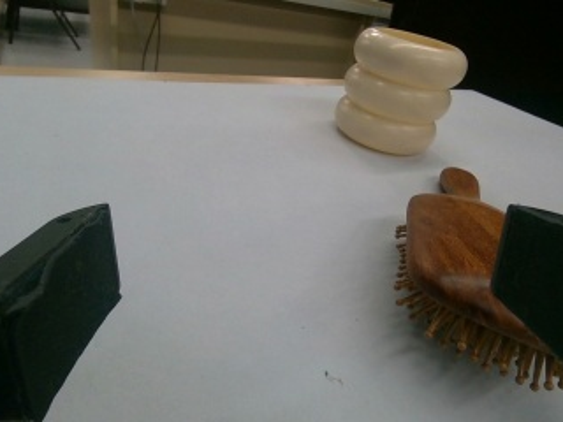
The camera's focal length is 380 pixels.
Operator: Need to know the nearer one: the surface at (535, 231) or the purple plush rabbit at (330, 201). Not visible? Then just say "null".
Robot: null
Operator: How far away does the hairbrush at (453, 252) sit from the point where this was shot? Not visible? Then just say "null".
Robot: It's about 0.178 m away.
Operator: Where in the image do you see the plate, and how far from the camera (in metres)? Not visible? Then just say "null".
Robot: null
